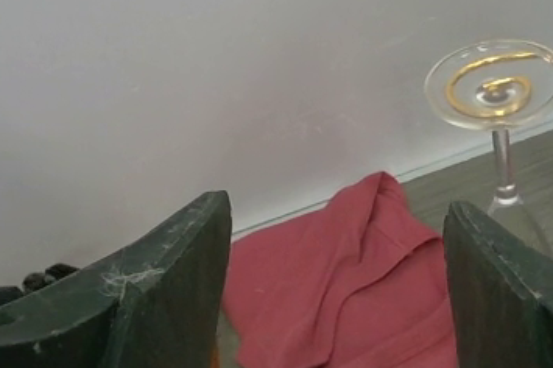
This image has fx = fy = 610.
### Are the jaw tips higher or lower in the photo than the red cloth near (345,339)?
higher

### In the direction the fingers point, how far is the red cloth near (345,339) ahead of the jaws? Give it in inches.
4.1

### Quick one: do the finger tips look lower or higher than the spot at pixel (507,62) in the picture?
lower

